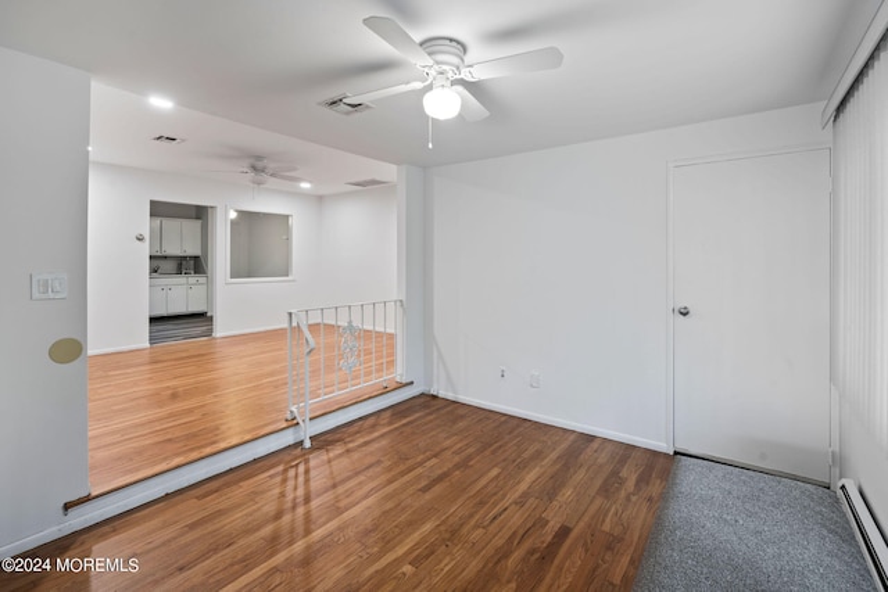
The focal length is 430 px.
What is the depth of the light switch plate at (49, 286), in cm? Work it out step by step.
Opposite edges: (30, 286), (67, 286)
Actual size ≈ 18.3 cm
Size in pixels = 67 - 30 = 37 px
Depth = focal length × actual size / size in pixels = 430 × 18.3 / 37 = 212.7 cm
